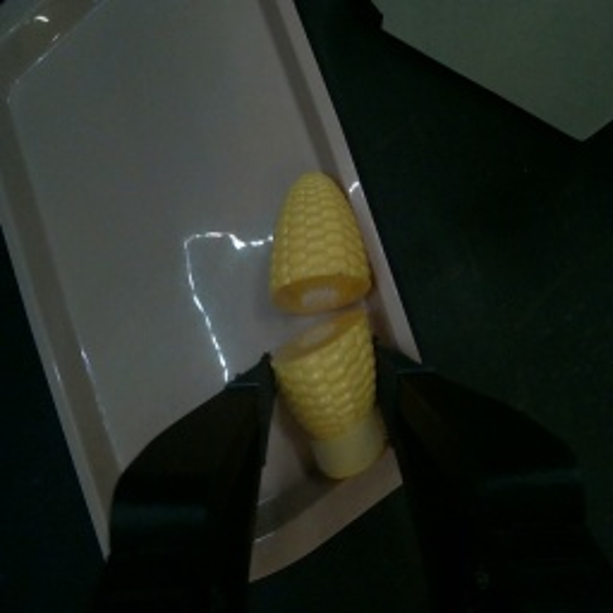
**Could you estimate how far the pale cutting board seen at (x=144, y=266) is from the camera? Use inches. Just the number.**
6.9

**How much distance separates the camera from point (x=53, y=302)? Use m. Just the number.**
0.175

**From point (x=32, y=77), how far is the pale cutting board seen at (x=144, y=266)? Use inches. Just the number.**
3.6

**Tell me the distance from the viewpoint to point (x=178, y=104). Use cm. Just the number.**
17.3

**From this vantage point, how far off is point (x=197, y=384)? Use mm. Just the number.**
170

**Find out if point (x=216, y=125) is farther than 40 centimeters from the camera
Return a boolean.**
False

